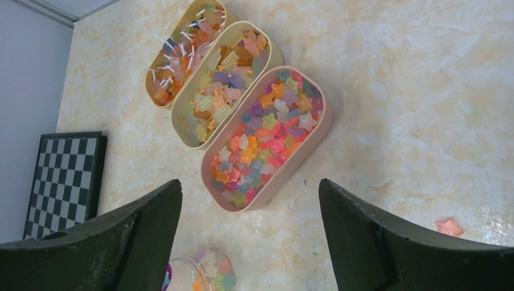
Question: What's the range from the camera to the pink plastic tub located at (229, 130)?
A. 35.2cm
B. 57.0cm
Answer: A. 35.2cm

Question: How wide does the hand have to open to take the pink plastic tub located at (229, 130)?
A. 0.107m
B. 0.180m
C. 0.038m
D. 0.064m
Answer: A. 0.107m

